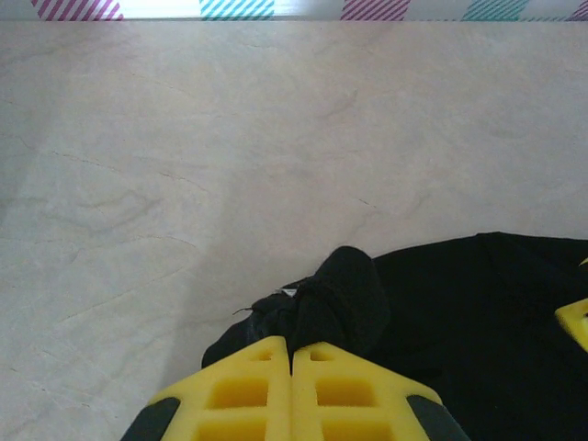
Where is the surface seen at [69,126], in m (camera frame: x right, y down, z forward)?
(-0.212, -0.092, 0.345)

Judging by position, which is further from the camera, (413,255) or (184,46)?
(184,46)

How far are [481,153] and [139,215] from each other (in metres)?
0.35

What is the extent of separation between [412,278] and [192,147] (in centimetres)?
23.6

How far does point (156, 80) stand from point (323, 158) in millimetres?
196

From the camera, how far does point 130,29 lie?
0.41 meters

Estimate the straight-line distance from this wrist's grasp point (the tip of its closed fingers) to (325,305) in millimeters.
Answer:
16

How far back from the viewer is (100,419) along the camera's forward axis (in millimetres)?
251

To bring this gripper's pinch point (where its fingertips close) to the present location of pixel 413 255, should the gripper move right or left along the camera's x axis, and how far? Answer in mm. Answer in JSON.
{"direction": "right", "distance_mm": 109}

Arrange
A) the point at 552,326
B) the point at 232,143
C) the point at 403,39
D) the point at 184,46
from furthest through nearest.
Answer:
1. the point at 403,39
2. the point at 184,46
3. the point at 232,143
4. the point at 552,326

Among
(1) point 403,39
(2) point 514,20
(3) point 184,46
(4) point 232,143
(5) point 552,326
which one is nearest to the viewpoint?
(5) point 552,326

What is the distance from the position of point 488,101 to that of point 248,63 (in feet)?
0.92

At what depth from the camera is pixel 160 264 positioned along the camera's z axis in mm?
300

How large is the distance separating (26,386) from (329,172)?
11.74 inches

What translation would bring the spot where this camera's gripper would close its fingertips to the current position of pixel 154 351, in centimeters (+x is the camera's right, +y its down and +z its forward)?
(-10.3, 6.3, 18.0)

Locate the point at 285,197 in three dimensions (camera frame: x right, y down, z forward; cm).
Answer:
(-0.3, -2.3, 33.8)

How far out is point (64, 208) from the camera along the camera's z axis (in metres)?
0.31

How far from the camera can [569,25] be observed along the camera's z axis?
49.5 cm

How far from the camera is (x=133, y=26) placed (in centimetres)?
40.7

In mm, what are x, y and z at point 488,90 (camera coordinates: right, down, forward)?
(237, -156, 425)

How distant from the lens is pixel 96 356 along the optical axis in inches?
10.50

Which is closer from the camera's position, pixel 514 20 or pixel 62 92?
pixel 62 92

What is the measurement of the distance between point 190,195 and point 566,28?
1.812ft

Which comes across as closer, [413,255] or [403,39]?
[413,255]

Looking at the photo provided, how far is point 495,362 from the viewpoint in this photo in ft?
0.91

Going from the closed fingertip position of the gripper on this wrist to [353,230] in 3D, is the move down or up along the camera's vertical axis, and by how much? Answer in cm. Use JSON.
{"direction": "up", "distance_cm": 2.7}

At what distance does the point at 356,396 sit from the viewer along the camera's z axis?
0.236 feet
